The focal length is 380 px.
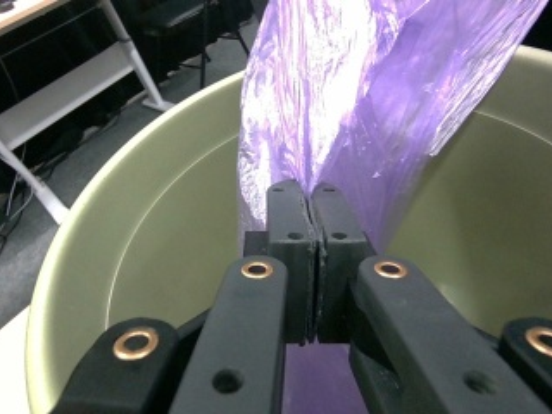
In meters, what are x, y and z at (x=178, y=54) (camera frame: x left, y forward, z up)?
(0.561, 2.137, 0.877)

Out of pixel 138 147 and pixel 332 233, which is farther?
pixel 138 147

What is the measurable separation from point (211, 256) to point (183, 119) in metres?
0.08

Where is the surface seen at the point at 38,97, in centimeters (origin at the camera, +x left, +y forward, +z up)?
(106.5, 165.2, 49.2)

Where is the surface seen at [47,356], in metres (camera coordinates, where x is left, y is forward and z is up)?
(0.069, 0.111, -0.045)

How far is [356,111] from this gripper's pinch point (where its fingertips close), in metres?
0.04

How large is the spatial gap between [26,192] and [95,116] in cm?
54.1

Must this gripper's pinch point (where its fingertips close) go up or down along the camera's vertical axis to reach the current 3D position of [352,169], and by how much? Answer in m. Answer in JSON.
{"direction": "up", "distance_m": 0.019}

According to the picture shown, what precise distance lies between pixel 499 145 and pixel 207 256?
0.519ft

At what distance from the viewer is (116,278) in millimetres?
165

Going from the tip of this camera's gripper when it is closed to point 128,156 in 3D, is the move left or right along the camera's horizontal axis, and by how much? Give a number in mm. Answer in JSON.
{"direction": "left", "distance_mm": 79}

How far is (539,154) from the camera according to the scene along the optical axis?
15.5 centimetres

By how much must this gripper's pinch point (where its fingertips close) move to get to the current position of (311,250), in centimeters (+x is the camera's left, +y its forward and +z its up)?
(0.0, -2.8, -0.3)

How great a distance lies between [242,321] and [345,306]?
0.03 metres

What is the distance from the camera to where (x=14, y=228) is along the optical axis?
1634mm

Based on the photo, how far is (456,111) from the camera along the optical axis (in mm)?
120

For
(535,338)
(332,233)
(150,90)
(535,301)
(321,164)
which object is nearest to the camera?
(535,338)

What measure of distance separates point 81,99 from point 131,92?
40.4 centimetres

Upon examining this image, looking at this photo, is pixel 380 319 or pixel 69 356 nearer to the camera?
pixel 380 319

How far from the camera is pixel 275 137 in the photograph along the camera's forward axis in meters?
0.13

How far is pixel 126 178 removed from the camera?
0.18 meters

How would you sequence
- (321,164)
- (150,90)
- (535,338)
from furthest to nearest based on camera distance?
1. (150,90)
2. (321,164)
3. (535,338)

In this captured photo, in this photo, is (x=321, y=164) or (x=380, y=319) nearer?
(x=380, y=319)

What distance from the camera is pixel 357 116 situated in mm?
119

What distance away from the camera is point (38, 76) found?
171.9 centimetres

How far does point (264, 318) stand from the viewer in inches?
2.41

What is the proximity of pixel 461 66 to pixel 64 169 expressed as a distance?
205.5cm
